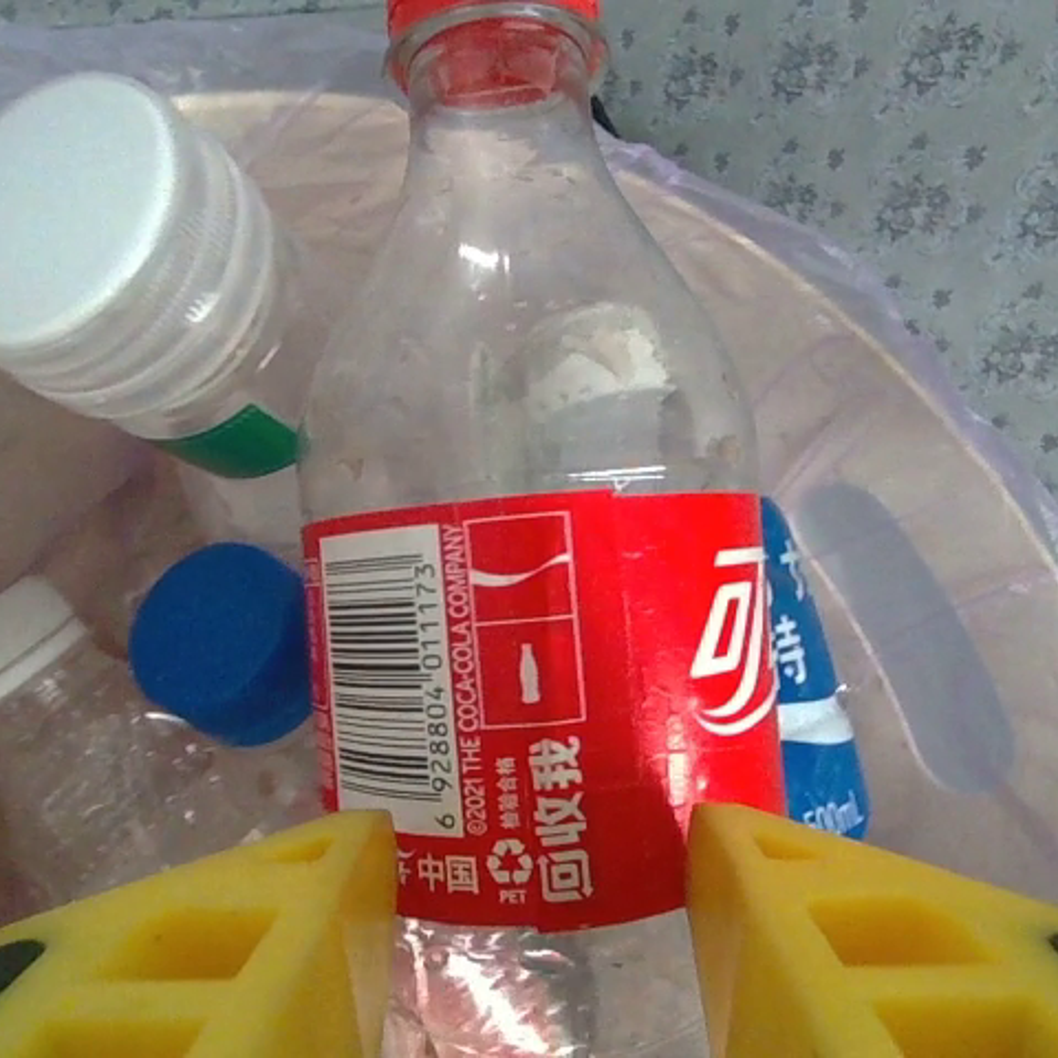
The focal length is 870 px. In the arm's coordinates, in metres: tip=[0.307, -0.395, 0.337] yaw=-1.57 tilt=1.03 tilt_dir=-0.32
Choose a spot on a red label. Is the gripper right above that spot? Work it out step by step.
Red label: pixel (547, 673)
Spot straight below the gripper: (538, 855)
Gap right in the image: about -0.005 m
Gap up in the image: about 0.016 m
Image right, in the arm's axes = (cos(yaw), sin(yaw)) = (cos(-1.57), sin(-1.57)) = (0.001, -1.000)
Image up, in the arm's axes = (-sin(yaw), cos(yaw)) = (1.000, 0.001)
Move = gap right * image right + gap up * image up = -0.005 * (0.001, -1.000) + 0.016 * (1.000, 0.001) = (0.016, 0.005) m
New position = tip + move = (0.307, -0.395) + (0.016, 0.005) = (0.323, -0.390) m
Distance to move = sqrt(0.016^2 + 0.005^2) = 0.017 m
Lined up (within 0.02 m)? 0.017 < 0.02, so yes
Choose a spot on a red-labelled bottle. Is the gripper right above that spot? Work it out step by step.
Red-labelled bottle: pixel (538, 556)
Spot straight below the gripper: (538, 855)
Gap right in the image: about -0.008 m
Gap up in the image: about 0.027 m
Image right, in the arm's axes = (cos(yaw), sin(yaw)) = (cos(-1.57), sin(-1.57)) = (0.001, -1.000)
Image up, in the arm's axes = (-sin(yaw), cos(yaw)) = (1.000, 0.001)
Move = gap right * image right + gap up * image up = -0.008 * (0.001, -1.000) + 0.027 * (1.000, 0.001) = (0.027, 0.008) m
New position = tip + move = (0.307, -0.395) + (0.027, 0.008) = (0.334, -0.387) m
Distance to move = sqrt(0.027^2 + 0.008^2) = 0.028 m
Lined up (within 0.02 m)? 0.028 >= 0.02, so no
